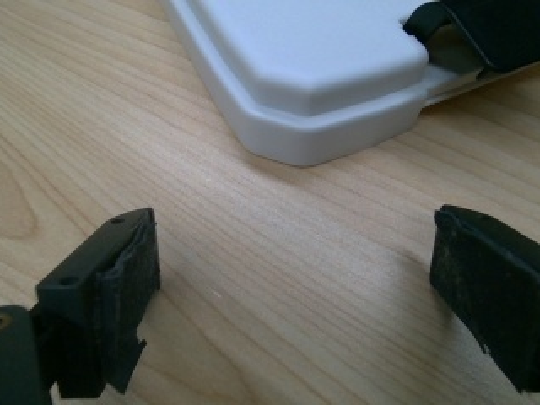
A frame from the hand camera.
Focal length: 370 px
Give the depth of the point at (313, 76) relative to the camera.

104 millimetres.

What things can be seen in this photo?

Two black gripper jaws, a pale plastic object with a black part, and a wood-grain surface.

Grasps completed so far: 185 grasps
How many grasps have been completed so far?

185 grasps

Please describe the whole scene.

Two black gripper jaws reach in from the left and right sides over a light wood-grain surface. At the top is a pale plastic object with a cut-off corner, and a black part sits at its right side. The surface between the jaws is empty.

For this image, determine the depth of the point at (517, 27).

100 millimetres.

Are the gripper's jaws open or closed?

The gripper's jaws are open, with a wide gap between them.

